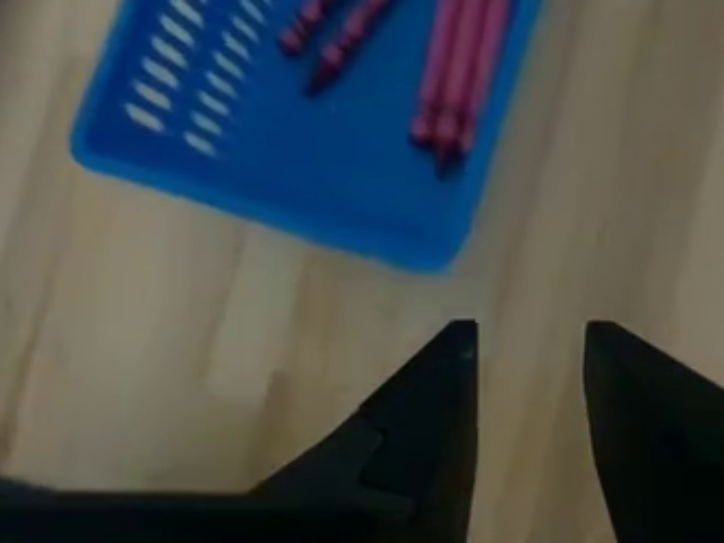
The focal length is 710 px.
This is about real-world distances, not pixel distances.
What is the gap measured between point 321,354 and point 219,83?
95 mm

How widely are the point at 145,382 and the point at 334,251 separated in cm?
7.9

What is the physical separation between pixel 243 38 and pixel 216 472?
0.143 meters

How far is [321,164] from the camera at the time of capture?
0.240 meters

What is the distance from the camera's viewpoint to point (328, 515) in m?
0.036

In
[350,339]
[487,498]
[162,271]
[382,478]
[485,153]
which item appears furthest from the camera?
[162,271]

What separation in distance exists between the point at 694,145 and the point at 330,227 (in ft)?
0.379

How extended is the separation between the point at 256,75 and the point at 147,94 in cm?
4.5

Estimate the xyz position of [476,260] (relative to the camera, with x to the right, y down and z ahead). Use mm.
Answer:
(37, -3, 222)

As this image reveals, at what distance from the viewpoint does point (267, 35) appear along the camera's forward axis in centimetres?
25.0

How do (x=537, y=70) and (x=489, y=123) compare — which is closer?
(x=489, y=123)

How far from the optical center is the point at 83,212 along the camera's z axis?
0.272 metres

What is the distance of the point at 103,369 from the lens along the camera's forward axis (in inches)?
10.28

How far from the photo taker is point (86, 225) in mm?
271

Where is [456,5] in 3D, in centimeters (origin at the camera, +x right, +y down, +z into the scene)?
(3.1, -8.8, 22.8)

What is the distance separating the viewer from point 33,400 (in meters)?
0.269

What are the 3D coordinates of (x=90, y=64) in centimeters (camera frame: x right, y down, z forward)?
(-10.0, -7.8, 28.0)

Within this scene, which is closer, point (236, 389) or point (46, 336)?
point (236, 389)

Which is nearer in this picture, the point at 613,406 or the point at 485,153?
the point at 613,406

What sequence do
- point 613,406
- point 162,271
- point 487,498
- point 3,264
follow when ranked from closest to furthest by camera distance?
point 613,406 < point 487,498 < point 162,271 < point 3,264

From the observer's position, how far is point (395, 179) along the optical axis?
0.756ft

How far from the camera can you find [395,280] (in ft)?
0.754

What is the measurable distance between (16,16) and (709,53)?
260 millimetres
